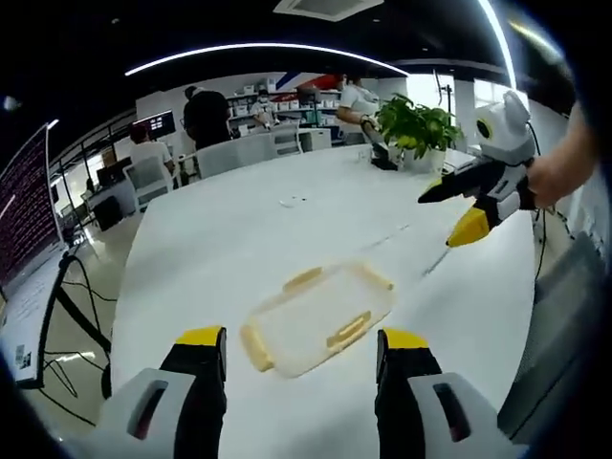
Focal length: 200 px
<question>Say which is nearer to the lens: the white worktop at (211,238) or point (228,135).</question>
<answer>white worktop at (211,238)</answer>
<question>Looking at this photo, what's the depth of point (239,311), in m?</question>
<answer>0.25</answer>
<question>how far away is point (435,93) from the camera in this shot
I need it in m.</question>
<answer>3.46</answer>
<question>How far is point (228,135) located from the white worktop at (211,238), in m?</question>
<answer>2.19</answer>
